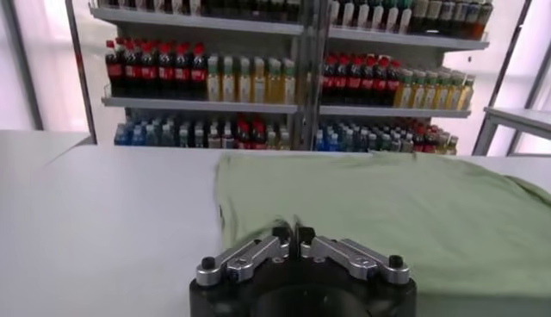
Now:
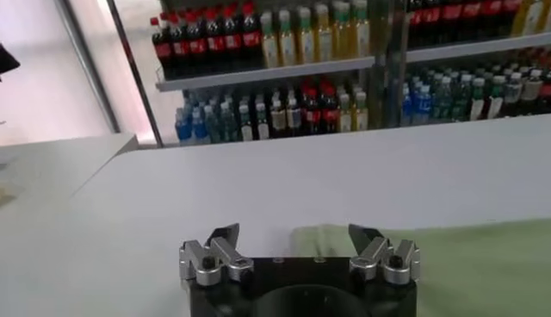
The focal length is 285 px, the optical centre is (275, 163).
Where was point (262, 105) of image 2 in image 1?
[200, 131]
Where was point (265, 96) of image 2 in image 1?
[204, 124]
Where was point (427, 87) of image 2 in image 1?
[336, 135]
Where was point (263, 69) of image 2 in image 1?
[204, 101]
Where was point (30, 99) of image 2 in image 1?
out of view
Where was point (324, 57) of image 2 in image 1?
[257, 99]
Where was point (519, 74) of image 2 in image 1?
[399, 135]
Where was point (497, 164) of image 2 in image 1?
[338, 175]
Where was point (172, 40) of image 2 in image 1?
[125, 62]
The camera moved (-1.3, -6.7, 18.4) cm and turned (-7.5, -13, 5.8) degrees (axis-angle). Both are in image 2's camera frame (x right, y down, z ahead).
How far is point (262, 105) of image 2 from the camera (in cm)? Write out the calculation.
Match in image 1: (200, 131)
Lens distortion: small
Corrected for the turn = (200, 131) rotated by (7.5, 13, -5.8) degrees = (261, 99)
Shift in y = 99 - 105 = -6 px, too small to triangulate
Depth: about 124.3 cm
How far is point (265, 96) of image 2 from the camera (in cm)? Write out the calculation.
Match in image 1: (204, 124)
Lens distortion: small
Corrected for the turn = (204, 124) rotated by (7.5, 13, -5.8) degrees = (264, 91)
Shift in y = 91 - 96 = -5 px, too small to triangulate
Depth: about 135.5 cm
